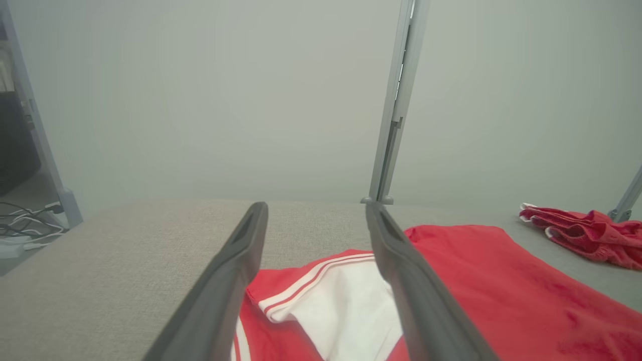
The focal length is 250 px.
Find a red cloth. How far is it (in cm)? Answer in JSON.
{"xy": [596, 242], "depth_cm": 33.7}
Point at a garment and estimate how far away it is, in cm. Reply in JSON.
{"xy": [317, 315], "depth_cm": 21.2}
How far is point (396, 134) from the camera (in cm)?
75.4
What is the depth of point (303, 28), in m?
0.610
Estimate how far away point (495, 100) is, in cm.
72.6
